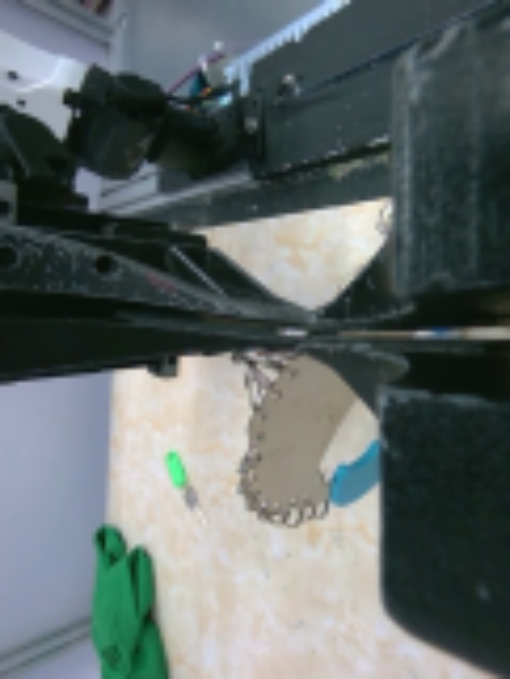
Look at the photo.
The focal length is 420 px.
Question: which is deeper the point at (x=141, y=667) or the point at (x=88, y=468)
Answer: the point at (x=88, y=468)

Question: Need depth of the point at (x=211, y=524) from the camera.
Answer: 0.455 m

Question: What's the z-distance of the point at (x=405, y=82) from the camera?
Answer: 0.033 m

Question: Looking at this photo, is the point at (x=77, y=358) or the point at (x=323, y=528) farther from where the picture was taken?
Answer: the point at (x=323, y=528)

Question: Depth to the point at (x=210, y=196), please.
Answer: 0.493 m

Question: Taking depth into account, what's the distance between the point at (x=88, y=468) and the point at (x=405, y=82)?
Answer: 0.789 m

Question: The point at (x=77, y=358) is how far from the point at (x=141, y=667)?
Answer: 0.539 m

